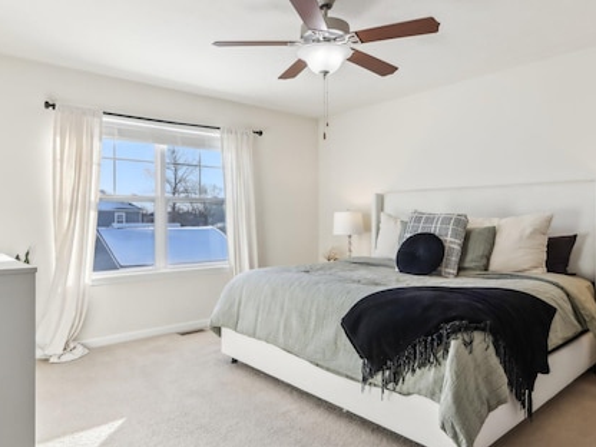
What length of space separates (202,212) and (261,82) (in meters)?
1.49

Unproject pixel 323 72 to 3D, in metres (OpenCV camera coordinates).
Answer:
(0.14, -0.86, 2.42)

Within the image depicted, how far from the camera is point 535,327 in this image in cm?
218

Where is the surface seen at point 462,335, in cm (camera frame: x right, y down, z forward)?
(70, 48, 184)

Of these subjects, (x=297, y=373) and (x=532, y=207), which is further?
(x=532, y=207)

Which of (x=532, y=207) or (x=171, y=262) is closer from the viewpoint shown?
(x=532, y=207)

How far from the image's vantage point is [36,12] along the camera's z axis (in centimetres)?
261

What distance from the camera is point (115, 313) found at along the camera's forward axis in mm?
3857

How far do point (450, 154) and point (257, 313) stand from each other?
2.51 metres

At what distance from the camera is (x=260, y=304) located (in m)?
2.90

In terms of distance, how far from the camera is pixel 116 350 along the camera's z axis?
3.62m

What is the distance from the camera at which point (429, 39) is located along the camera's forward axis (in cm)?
307

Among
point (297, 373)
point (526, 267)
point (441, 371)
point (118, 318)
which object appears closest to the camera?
point (441, 371)

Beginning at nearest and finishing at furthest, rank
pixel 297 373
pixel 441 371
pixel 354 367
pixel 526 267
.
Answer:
pixel 441 371, pixel 354 367, pixel 297 373, pixel 526 267

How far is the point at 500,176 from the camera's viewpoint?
151 inches

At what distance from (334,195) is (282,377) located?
2.93 meters

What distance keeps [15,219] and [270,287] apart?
7.10ft

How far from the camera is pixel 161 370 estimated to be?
313 cm

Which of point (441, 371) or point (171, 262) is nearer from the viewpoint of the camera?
point (441, 371)

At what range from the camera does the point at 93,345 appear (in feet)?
12.1

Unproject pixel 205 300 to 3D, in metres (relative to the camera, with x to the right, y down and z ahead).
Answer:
(-0.98, 0.81, 4.46)

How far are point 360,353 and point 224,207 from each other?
2.88 m

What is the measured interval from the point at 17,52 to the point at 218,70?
5.01ft
